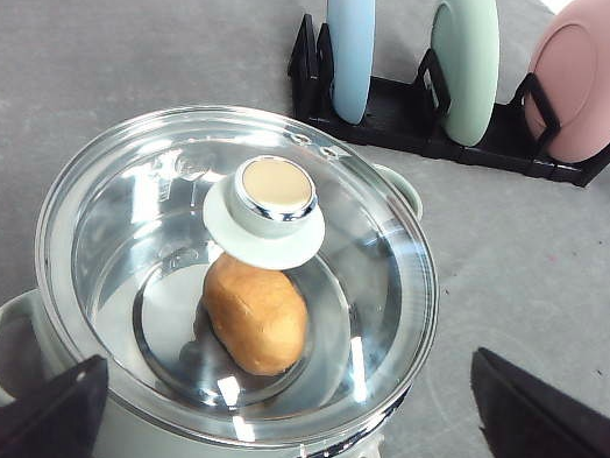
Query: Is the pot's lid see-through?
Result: Yes, the lid is clear.
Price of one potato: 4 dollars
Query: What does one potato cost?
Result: One potato costs 4 dollars.
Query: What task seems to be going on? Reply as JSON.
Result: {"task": "handling a lidded pot with a potato-like item inside"}
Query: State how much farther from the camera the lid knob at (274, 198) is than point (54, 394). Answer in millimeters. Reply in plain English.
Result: My estimate is 176 mm.
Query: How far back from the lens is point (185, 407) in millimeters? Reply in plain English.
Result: It's about 265 mm away.
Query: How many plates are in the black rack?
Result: Three plates
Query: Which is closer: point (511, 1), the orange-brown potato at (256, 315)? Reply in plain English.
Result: Closer: the orange-brown potato at (256, 315)
